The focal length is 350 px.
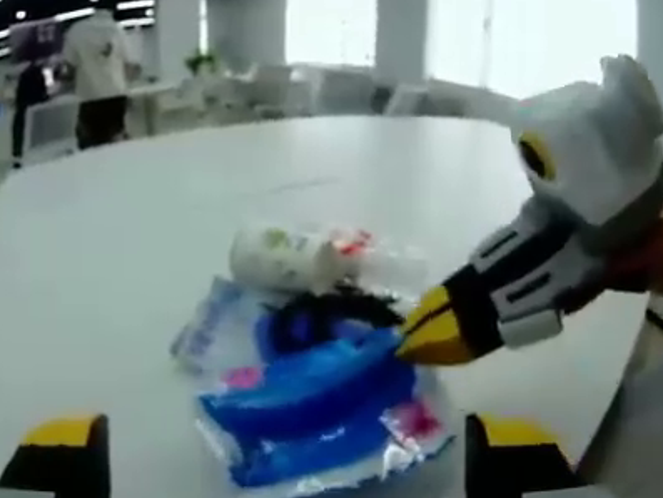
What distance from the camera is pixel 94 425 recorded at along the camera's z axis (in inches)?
2.93

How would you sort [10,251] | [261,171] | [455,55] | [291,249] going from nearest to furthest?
[291,249], [10,251], [261,171], [455,55]

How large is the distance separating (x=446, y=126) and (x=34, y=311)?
60.72 inches

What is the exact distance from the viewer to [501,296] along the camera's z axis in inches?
6.47

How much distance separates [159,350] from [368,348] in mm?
182

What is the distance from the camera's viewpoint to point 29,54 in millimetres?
1784

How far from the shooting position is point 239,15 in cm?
466.3

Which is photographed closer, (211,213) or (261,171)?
(211,213)

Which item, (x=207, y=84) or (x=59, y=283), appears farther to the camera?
(x=207, y=84)

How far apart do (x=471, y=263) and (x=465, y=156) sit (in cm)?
88.0

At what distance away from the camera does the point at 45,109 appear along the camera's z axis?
151.5 centimetres

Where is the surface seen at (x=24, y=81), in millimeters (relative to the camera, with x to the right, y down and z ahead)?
(-1898, -1139, 1434)

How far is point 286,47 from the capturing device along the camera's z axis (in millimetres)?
4080

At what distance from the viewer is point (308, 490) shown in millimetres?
157

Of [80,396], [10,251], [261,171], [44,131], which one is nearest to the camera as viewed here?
[80,396]

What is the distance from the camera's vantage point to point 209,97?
2.888 metres

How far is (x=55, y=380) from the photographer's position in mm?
215

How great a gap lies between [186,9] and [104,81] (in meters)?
3.602

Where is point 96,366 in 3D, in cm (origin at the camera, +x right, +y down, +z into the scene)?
(-19.6, 9.8, 23.9)

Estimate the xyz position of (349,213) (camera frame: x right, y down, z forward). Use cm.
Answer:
(2.8, -5.4, 53.6)

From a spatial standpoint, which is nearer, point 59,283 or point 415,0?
point 59,283

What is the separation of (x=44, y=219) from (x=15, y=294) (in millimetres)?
229

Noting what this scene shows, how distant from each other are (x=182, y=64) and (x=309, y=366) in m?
5.862
